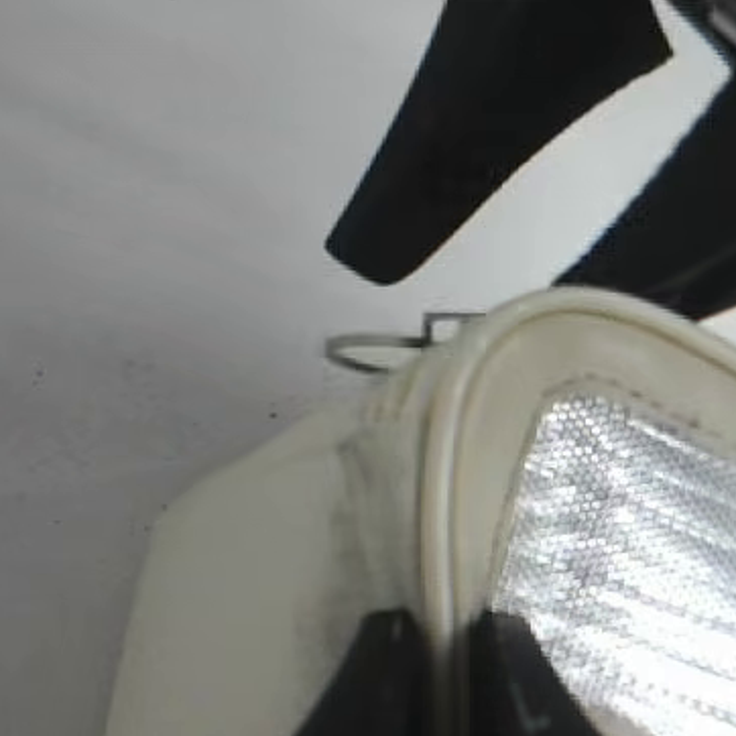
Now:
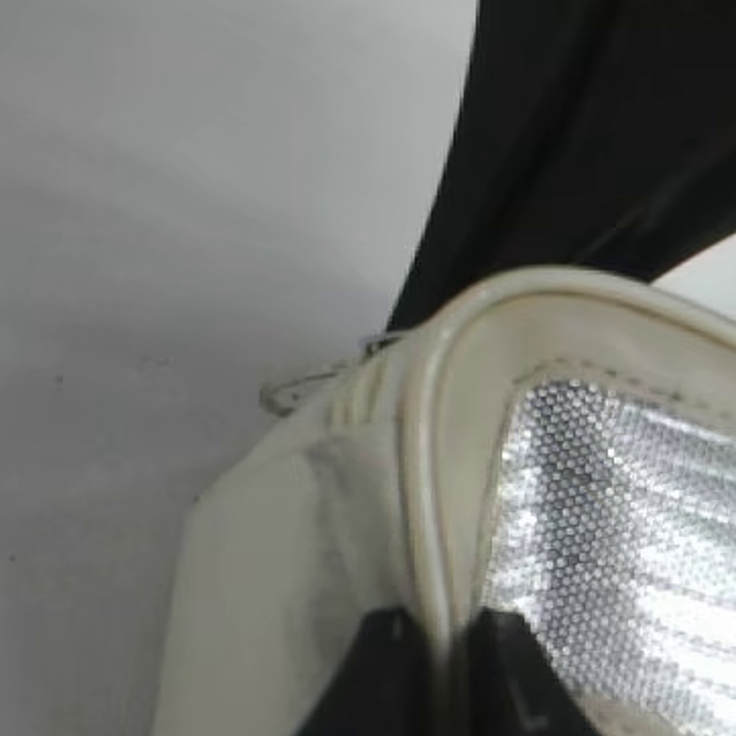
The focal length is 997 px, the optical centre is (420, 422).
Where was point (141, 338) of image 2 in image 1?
[125, 339]
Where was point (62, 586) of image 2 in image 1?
[21, 583]
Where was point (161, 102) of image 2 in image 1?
[166, 111]
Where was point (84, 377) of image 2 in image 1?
[64, 372]
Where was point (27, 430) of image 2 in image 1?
[1, 420]
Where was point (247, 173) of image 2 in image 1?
[244, 189]
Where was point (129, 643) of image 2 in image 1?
[85, 646]
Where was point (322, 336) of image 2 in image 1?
[304, 355]
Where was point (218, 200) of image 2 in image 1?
[214, 212]
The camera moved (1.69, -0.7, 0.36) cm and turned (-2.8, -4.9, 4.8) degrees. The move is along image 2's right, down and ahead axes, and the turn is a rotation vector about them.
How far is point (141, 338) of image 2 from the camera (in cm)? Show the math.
Match in image 1: (125, 339)
Lens distortion: small
With the camera's turn undone = (125, 339) rotated by (2.8, 4.9, -4.8) degrees = (207, 313)
Shift in x = 207 - 141 = 66 px
Pixels from centre = 207 - 420 = -213 px
Depth = (focal length × move right - pixels from centre × move ahead) / shift = (997 × 1.69 - (-213) × 0.36) / 66 = (1684.93 - (-76.68)) / 66 = 1761.61 / 66 = 26.7 cm
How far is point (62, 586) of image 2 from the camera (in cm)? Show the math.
Match in image 1: (21, 583)
Lens distortion: small
With the camera's turn undone = (21, 583) rotated by (2.8, 4.9, -4.8) degrees = (131, 558)
Shift in x = 131 - 62 = 69 px
Pixels from centre = 131 - 420 = -289 px
Depth = (focal length × move right - pixels from centre × move ahead) / shift = (997 × 1.69 - (-289) × 0.36) / 69 = (1684.93 - (-104.04)) / 69 = 1788.97 / 69 = 25.9 cm
